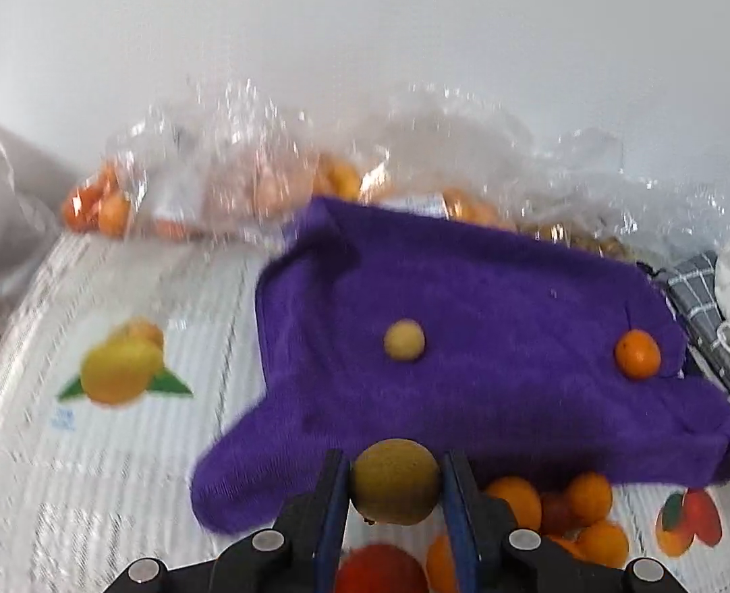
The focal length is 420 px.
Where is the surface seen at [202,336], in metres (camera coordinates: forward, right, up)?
(0.247, -0.103, -0.023)

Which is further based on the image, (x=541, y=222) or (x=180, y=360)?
(x=541, y=222)

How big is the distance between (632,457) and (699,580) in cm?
11.6

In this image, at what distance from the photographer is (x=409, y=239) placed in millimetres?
333

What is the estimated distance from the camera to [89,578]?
12.7 cm

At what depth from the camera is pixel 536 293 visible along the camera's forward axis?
34.1cm

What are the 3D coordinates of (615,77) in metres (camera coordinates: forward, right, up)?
(0.355, 0.267, 0.257)

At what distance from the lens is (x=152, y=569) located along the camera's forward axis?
61 millimetres

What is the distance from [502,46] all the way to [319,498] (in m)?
0.422

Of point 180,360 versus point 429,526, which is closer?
point 429,526

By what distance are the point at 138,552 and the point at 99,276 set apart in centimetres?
20.5

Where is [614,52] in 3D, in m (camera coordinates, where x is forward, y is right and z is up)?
(0.336, 0.259, 0.280)

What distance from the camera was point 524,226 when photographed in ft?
1.206

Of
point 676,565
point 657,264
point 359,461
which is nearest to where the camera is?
point 359,461

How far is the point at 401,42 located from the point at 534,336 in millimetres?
297

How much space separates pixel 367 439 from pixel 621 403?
0.209m

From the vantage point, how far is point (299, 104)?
37.7 centimetres

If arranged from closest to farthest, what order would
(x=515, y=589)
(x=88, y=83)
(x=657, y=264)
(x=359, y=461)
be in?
(x=515, y=589) < (x=359, y=461) < (x=88, y=83) < (x=657, y=264)

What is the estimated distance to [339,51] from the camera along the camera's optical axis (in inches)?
13.76

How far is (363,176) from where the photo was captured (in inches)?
13.38

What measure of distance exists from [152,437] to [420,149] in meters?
0.298

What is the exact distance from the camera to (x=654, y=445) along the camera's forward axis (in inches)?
7.76
